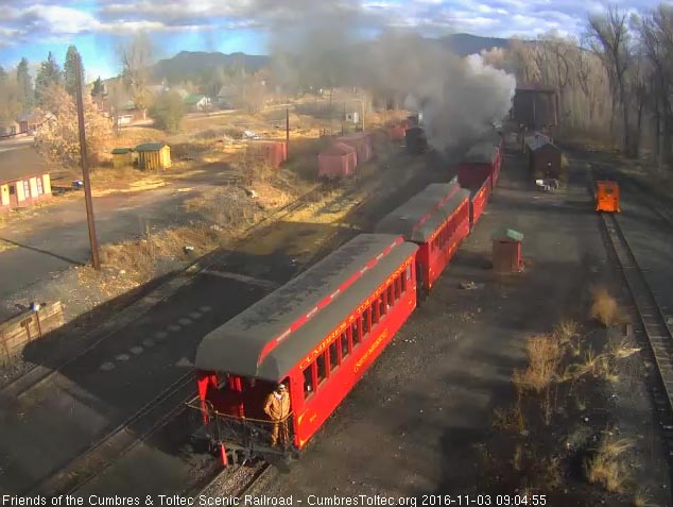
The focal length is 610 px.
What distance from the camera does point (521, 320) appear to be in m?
17.8

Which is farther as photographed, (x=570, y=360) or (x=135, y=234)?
(x=135, y=234)

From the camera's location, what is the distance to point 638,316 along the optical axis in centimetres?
1786

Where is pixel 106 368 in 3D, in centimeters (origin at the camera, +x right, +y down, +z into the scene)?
(-594, 297, 1577)

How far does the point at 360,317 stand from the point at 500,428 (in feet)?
11.8

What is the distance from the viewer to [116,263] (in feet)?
76.1

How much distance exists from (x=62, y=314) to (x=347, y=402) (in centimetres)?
1015

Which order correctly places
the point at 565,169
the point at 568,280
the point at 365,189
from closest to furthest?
the point at 568,280 → the point at 365,189 → the point at 565,169

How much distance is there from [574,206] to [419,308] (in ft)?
62.2

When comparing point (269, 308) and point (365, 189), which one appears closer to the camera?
point (269, 308)

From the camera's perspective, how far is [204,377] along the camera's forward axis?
34.8 ft

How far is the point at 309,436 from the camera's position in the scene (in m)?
11.1

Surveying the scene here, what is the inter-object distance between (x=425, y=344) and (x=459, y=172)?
1926 centimetres

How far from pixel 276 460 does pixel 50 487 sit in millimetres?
4256

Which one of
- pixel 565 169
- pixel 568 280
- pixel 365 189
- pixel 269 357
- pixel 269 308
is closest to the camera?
pixel 269 357

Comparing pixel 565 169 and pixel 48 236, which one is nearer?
pixel 48 236

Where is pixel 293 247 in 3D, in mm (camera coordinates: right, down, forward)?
(-1872, -277, 26547)

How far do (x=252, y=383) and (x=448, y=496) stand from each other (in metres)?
3.79

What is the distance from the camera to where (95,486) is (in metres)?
10.9

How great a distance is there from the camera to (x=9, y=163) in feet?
121

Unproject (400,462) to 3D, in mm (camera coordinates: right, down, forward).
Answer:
(1179, 3839, 11195)

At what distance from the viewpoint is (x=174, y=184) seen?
41531mm

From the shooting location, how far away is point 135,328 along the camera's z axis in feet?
59.6
